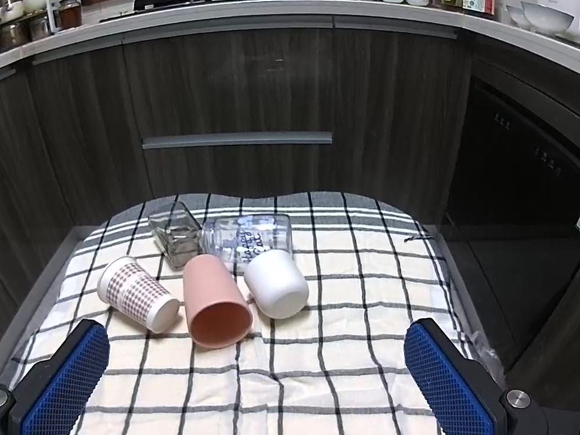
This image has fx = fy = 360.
<question>The white cup located at 276,284 stays put; if you carried the patterned paper cup located at 136,294 there, would you move it right or left across the image?</question>
<answer>right</answer>
<question>in this photo, which way does the patterned paper cup located at 136,294 have to slide to end up at the checked cloth located at 251,431: right or left?</question>
<answer>right</answer>
<question>In the image, to move the checked cloth located at 251,431 to the pink cup located at 216,301, is the direction down or up?</question>
<answer>up</answer>
<question>Regarding the picture, is the patterned paper cup located at 136,294 down or up from the checked cloth located at 251,431?</question>
<answer>up</answer>
<question>To bring the checked cloth located at 251,431 over to the white cup located at 276,284, does the robot need to move it down or up in the image?</question>
<answer>up</answer>
